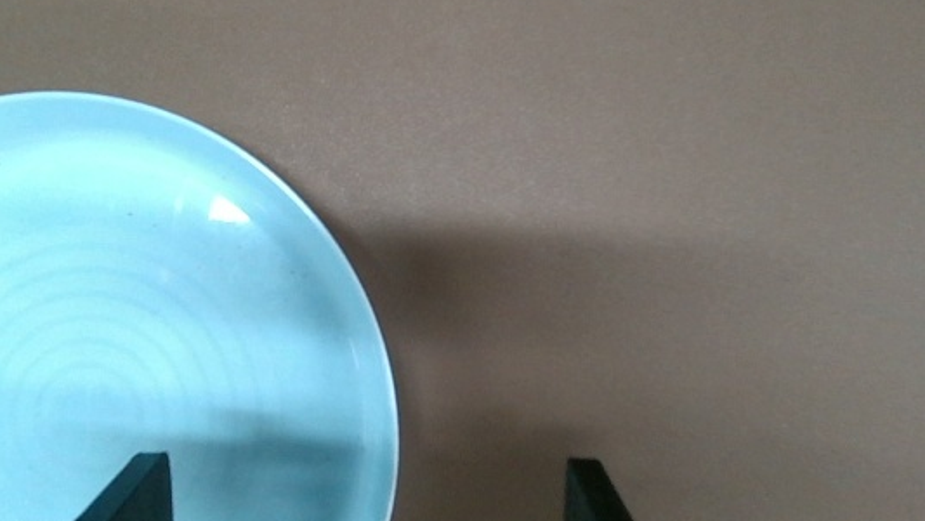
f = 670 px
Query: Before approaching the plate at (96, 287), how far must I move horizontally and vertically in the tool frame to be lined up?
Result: left: 8.3cm; up: 3.9cm
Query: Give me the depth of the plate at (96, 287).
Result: 19.6cm
